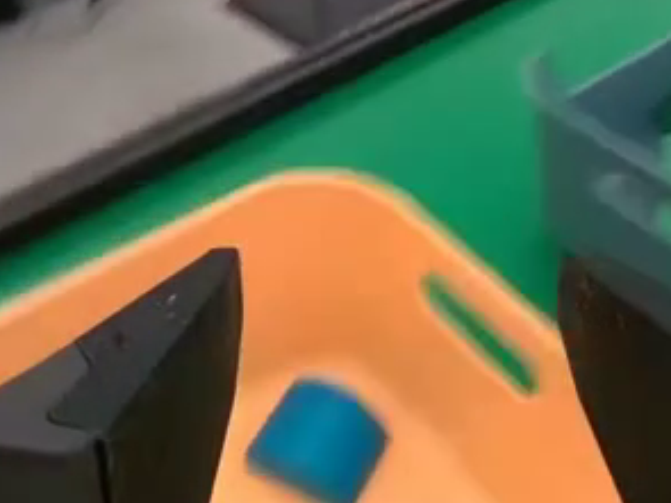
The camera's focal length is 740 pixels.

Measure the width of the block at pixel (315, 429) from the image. ~0.039 meters
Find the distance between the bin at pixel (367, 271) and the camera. ~0.247 meters
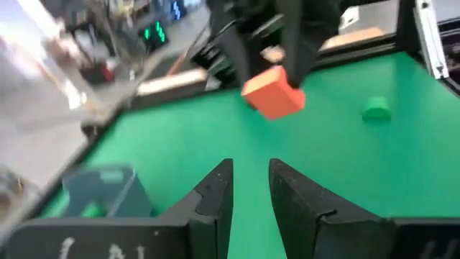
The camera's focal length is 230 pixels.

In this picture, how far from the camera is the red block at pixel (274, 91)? ~0.156 meters
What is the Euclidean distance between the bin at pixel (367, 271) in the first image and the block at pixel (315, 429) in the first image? ~0.054 meters
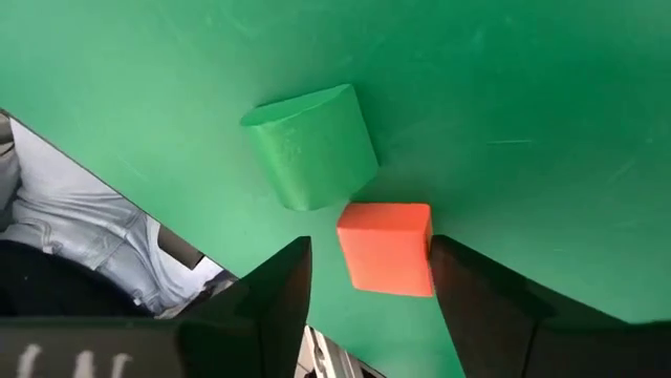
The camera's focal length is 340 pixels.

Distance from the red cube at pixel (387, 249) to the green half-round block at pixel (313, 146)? ~0.044 meters
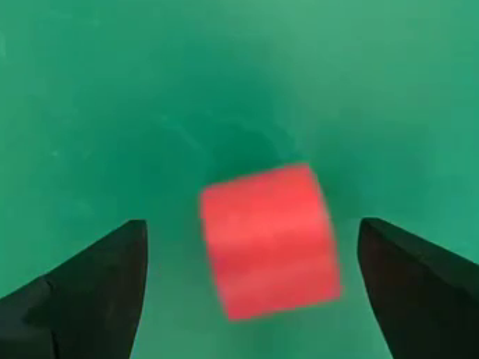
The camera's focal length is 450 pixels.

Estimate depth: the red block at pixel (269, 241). ~0.089 meters
